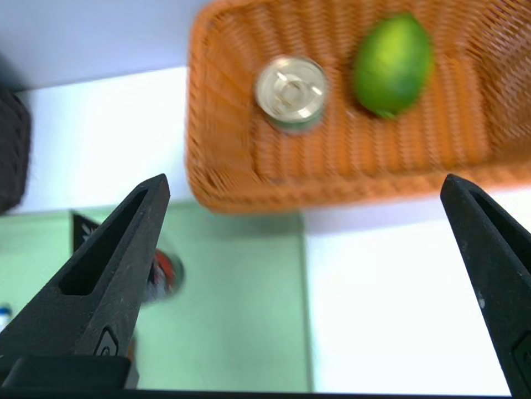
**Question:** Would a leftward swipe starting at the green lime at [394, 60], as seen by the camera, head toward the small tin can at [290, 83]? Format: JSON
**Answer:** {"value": "yes"}

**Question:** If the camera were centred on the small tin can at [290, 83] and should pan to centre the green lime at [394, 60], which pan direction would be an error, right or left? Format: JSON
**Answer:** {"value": "left"}

